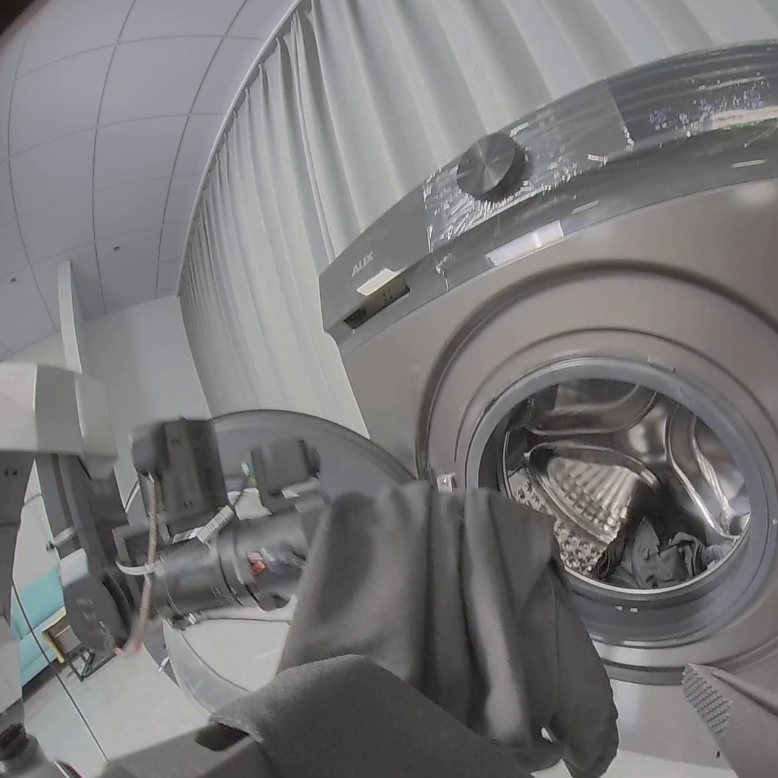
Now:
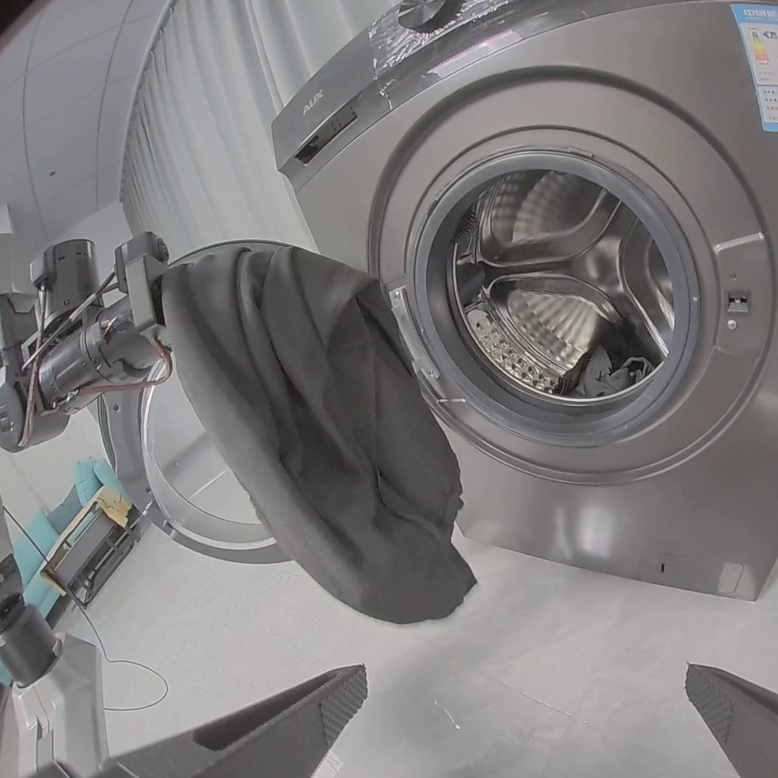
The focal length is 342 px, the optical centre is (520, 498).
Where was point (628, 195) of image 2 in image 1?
[707, 411]
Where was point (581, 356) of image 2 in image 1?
[624, 525]
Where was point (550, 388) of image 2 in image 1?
[597, 567]
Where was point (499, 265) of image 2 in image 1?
[541, 432]
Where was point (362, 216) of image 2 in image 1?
[412, 398]
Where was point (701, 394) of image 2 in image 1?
[772, 606]
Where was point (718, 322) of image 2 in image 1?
out of view
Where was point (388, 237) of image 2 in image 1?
[438, 423]
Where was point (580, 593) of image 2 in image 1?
[627, 777]
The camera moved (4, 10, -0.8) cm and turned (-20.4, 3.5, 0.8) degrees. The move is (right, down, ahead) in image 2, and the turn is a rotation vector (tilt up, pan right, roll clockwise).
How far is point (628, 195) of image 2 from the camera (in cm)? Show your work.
Same point in image 1: (707, 411)
Lens distortion: too large to triangulate
Depth: about 21.4 cm
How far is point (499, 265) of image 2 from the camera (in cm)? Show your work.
Same point in image 1: (541, 432)
Lens distortion: too large to triangulate
Depth: about 58.2 cm
